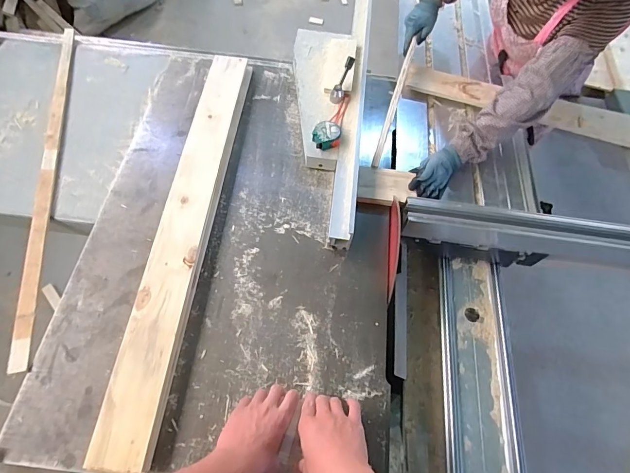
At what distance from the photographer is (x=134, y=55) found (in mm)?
977

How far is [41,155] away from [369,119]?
0.773 metres

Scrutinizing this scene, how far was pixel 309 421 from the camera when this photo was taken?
20.30 inches

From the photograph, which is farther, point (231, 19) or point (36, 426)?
point (231, 19)

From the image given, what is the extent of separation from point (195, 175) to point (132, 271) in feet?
0.782

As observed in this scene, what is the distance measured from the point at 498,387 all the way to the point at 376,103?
0.744 meters

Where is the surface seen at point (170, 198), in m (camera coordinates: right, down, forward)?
(-0.302, -0.080, 0.773)

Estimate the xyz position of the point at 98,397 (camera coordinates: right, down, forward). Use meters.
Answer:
(-0.365, 0.271, 0.621)

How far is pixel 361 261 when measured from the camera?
79.3 cm

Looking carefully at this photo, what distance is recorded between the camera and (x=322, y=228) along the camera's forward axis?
820 millimetres

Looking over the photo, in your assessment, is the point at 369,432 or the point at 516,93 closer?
the point at 369,432

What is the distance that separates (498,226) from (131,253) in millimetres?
784

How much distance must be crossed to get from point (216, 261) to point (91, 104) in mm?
512

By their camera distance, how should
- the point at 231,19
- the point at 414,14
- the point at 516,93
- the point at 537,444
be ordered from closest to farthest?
1. the point at 516,93
2. the point at 414,14
3. the point at 537,444
4. the point at 231,19

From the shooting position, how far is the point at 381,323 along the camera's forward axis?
2.398 feet

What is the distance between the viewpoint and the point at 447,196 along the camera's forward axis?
0.894 metres

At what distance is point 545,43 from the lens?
0.828 metres

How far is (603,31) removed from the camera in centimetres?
74.9

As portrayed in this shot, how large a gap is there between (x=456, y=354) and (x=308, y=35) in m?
0.894

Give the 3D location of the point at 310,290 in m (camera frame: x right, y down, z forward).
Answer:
(-0.009, 0.111, 0.753)

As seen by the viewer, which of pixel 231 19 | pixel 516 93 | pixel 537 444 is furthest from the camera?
pixel 231 19

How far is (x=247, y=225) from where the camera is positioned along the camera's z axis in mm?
810

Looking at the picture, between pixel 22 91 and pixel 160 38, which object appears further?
pixel 160 38
